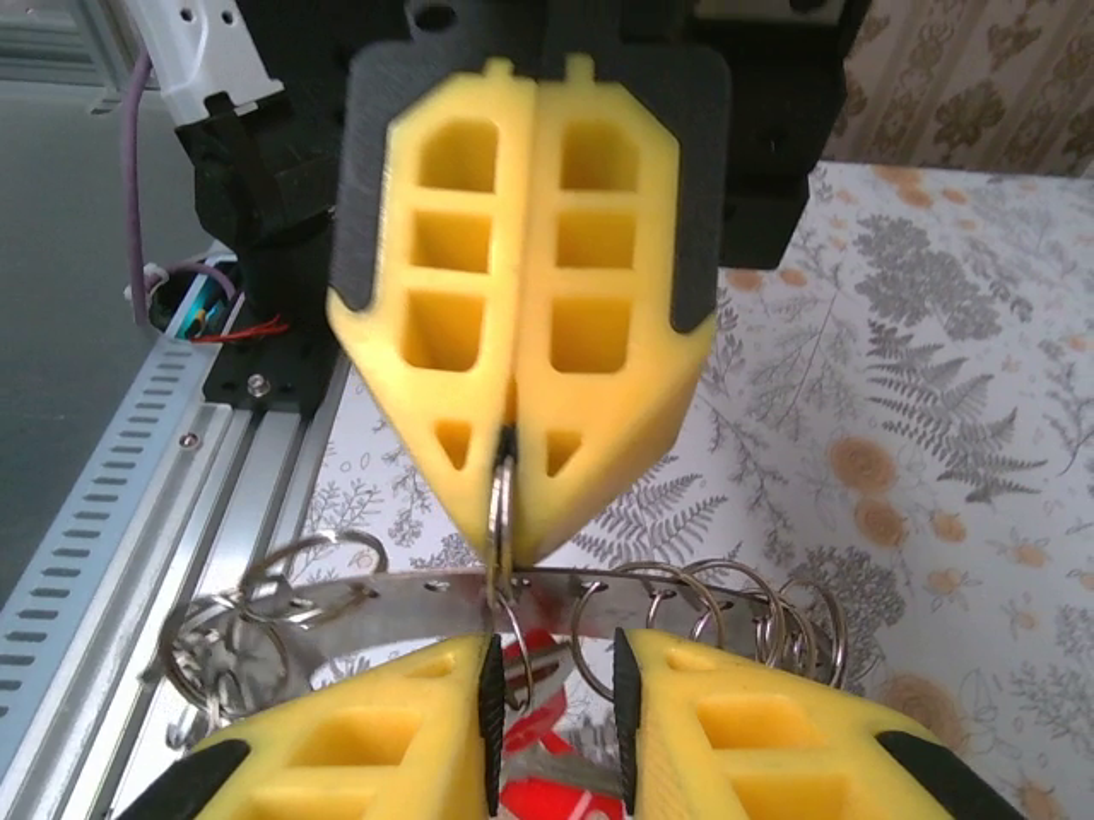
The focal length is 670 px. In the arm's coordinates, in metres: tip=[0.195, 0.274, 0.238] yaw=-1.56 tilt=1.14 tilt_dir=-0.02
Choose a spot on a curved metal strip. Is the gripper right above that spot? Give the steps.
Curved metal strip: at (394, 598)
Spot straight below the gripper: below the picture
Offset right in the picture ≈ -0.027 m
Offset up in the picture ≈ 0.017 m
Picture right, in the arm's axes = (cos(yaw), sin(yaw)) = (cos(-1.56), sin(-1.56)) = (0.011, -1.000)
Picture up, in the arm's axes = (-sin(yaw), cos(yaw)) = (1.000, 0.011)
Move = offset right × picture right + offset up × picture up = -0.027 × (0.011, -1.000) + 0.017 × (1.000, 0.011) = (0.017, 0.027) m
Goal = tip + move = (0.195, 0.274) + (0.017, 0.027) = (0.212, 0.301) m
Distance to move = √(0.017² + 0.027²) = 0.032 m
Lined up (within 0.02 m)? 0.032 ≥ 0.02, so no
